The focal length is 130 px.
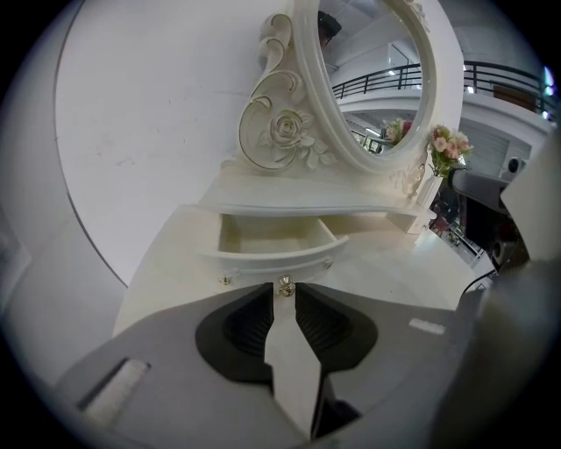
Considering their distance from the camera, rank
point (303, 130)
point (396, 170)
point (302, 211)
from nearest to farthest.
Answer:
1. point (302, 211)
2. point (303, 130)
3. point (396, 170)

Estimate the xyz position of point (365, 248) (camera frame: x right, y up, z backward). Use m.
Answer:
(0.190, -0.058, -0.272)

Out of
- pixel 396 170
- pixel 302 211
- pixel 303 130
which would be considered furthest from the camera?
pixel 396 170

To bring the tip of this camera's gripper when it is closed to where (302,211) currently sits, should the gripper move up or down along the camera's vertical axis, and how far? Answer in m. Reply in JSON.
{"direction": "up", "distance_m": 0.069}

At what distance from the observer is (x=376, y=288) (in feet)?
0.620

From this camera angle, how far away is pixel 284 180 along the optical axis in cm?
26.3

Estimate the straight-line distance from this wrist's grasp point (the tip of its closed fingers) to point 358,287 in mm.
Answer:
151

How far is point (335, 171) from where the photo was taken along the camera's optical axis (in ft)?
0.962

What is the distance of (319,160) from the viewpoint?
0.268m

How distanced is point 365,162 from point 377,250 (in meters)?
0.215

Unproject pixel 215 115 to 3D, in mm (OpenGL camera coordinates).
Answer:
(-131, 213, -201)

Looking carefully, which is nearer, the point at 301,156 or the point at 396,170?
the point at 301,156

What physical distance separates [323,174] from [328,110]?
0.139 metres

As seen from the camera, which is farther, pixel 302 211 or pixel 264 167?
pixel 264 167

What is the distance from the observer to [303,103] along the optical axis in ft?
0.627

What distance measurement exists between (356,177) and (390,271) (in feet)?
0.799

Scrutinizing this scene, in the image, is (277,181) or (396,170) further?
(396,170)

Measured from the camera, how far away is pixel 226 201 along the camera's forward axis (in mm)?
153

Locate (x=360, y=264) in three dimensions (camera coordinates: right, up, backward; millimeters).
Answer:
(154, -80, -231)

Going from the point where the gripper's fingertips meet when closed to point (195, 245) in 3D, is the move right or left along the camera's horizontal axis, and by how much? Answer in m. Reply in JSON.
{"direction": "left", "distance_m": 0.158}

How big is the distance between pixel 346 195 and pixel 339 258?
0.404 ft

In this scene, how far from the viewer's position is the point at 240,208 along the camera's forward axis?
0.498 feet

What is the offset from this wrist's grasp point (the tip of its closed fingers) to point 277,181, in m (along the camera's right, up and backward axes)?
(-0.017, 0.136, -0.140)

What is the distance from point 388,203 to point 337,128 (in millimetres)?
212

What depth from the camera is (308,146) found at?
0.245m

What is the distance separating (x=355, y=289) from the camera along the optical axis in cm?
18.4

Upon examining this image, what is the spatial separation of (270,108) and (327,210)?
20.1 centimetres
